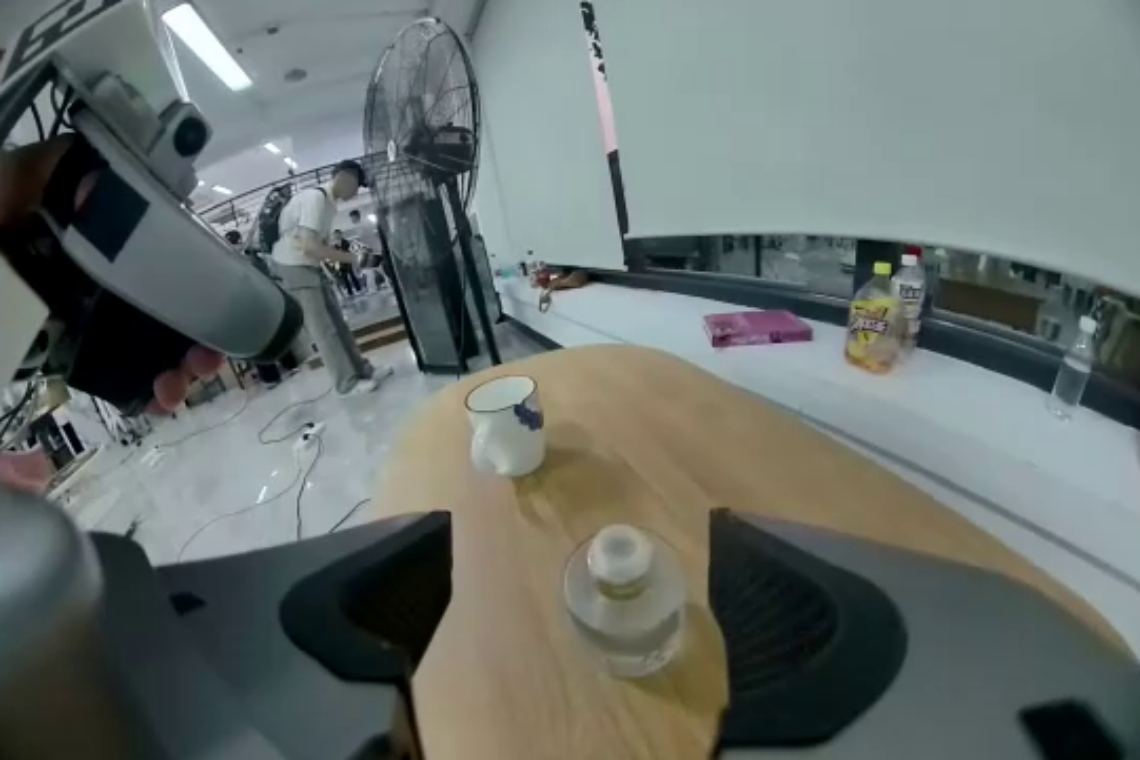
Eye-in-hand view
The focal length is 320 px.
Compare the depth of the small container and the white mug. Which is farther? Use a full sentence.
Of the pair the small container and the white mug, the one farther out is the white mug.
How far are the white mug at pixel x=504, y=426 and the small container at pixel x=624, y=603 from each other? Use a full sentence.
The distance from the white mug to the small container is 0.196 m.
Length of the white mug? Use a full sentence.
The longest side of the white mug is approximately 0.109 m.
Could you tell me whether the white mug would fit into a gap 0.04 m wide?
Nope
